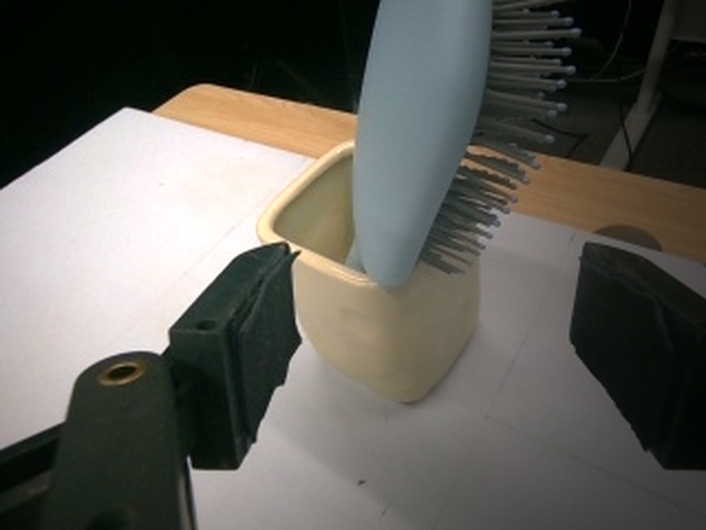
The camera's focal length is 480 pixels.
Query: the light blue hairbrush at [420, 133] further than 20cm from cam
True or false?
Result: false
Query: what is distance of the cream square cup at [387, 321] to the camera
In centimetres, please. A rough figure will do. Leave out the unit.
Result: 19
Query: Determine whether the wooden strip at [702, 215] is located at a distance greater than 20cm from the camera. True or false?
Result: true
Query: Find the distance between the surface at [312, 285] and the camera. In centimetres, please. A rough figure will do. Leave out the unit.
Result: 21
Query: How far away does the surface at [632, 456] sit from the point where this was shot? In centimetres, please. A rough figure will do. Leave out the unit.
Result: 22
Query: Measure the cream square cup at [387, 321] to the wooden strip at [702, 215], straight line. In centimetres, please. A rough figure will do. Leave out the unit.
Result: 28
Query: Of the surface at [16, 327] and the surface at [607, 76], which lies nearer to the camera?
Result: surface at [16, 327]
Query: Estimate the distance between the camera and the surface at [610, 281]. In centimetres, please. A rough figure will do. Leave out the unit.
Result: 9
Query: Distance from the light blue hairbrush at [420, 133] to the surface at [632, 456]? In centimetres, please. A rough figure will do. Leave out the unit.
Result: 20
